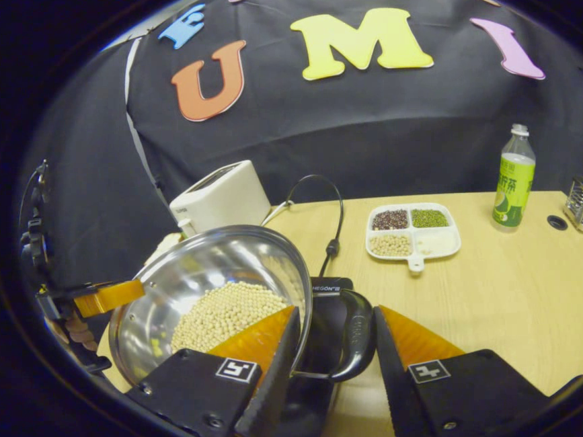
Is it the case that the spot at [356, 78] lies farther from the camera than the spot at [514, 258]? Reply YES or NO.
YES
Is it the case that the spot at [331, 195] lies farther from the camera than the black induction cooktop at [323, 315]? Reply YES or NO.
YES
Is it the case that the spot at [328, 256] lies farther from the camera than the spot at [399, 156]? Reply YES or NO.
NO
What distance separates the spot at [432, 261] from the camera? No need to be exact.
~27cm
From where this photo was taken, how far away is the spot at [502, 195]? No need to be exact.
~23cm
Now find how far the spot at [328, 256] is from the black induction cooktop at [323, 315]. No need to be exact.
~15cm
